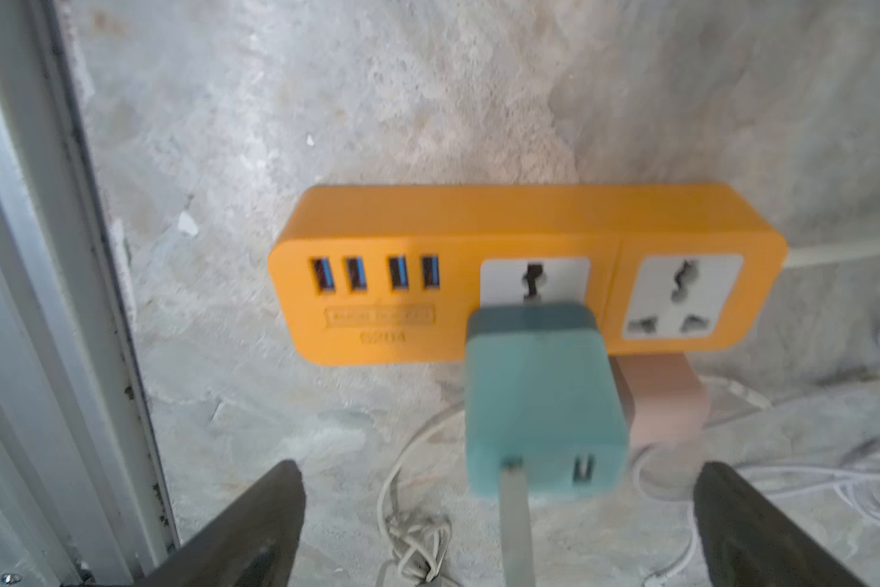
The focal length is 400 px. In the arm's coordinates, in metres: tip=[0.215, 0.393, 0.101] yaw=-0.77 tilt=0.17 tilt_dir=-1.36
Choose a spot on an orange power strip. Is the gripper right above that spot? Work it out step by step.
Orange power strip: at (525, 273)
Where the gripper would land: (500, 479)
Offset right in the image ≈ 0.014 m
Offset up in the image ≈ 0.020 m
Image right, in the arm's axes = (cos(yaw), sin(yaw)) = (cos(-0.77), sin(-0.77)) = (0.718, -0.696)
Image up, in the arm's axes = (-sin(yaw), cos(yaw)) = (0.696, 0.718)
Move = offset right × image right + offset up × image up = 0.014 × (0.718, -0.696) + 0.020 × (0.696, 0.718) = (0.024, 0.005) m
New position = tip + move = (0.215, 0.393) + (0.024, 0.005) = (0.239, 0.398) m
Length of the move = √(0.024² + 0.005²) = 0.025 m
Lined up (within 0.02 m)? 0.025 ≥ 0.02, so no
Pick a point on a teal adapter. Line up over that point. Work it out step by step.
Teal adapter: at (542, 397)
Where the gripper would land: (500, 479)
Offset right in the image ≈ 0.013 m
Offset up in the image ≈ 0.008 m
Image right, in the arm's axes = (cos(yaw), sin(yaw)) = (cos(-0.77), sin(-0.77)) = (0.718, -0.696)
Image up, in the arm's axes = (-sin(yaw), cos(yaw)) = (0.696, 0.718)
Move = offset right × image right + offset up × image up = 0.013 × (0.718, -0.696) + 0.008 × (0.696, 0.718) = (0.015, -0.003) m
New position = tip + move = (0.215, 0.393) + (0.015, -0.003) = (0.230, 0.390) m
Length of the move = √(0.015² + (-0.003)²) = 0.015 m
Lined up before the move (within 0.02 m)? 0.015 < 0.02, so yes
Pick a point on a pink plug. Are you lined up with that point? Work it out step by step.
Pink plug: at (666, 397)
Where the gripper would land: (500, 479)
Offset right in the image ≈ 0.065 m
Offset up in the image ≈ -0.025 m (measured in the arm's xy plane; from this camera angle, the point appears above the landing spot)
Image right, in the arm's axes = (cos(yaw), sin(yaw)) = (cos(-0.77), sin(-0.77)) = (0.718, -0.696)
Image up, in the arm's axes = (-sin(yaw), cos(yaw)) = (0.696, 0.718)
Move = offset right × image right + offset up × image up = 0.065 × (0.718, -0.696) + (-0.025) × (0.696, 0.718) = (0.029, -0.063) m
New position = tip + move = (0.215, 0.393) + (0.029, -0.063) = (0.244, 0.330) m
Length of the move = √(0.029² + (-0.063)²) = 0.069 m
Lined up (within 0.02 m)? 0.069 ≥ 0.02, so no
